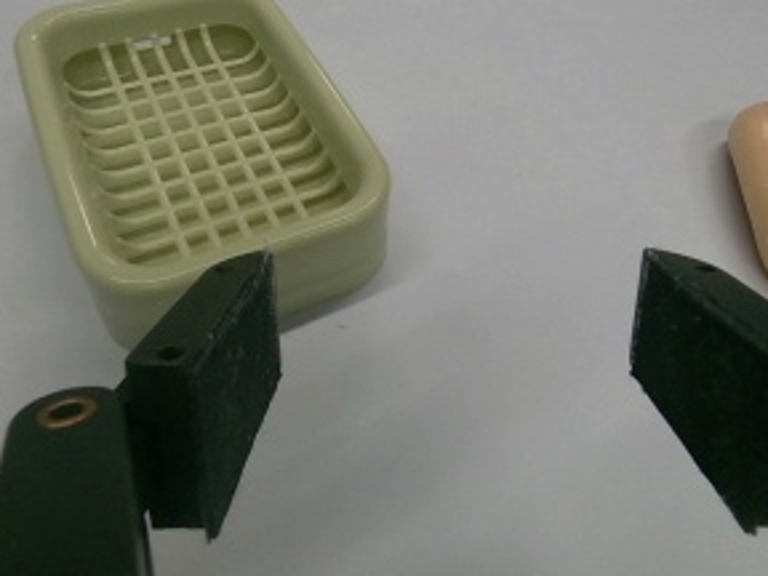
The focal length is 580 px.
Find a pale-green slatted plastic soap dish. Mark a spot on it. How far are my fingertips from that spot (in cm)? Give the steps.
Where the fingertips would meet: at (446, 294), depth ~ 11.4 cm
Pale-green slatted plastic soap dish: at (214, 161), depth ~ 17.9 cm
Forward = object depth - fingertip depth = 17.9 - 11.4 = 6.5 cm
Right of the fingertips ~ -6.6 cm
Down from the fingertips ~ -3.7 cm
Distance = sqrt(forward**2 + right**2 + down**2) = sqrt(6.5**2 + (-6.6)**2 + (-3.7)**2) = 10.0 cm
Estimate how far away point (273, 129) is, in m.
0.189
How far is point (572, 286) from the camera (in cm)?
18.7
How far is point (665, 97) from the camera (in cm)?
25.3
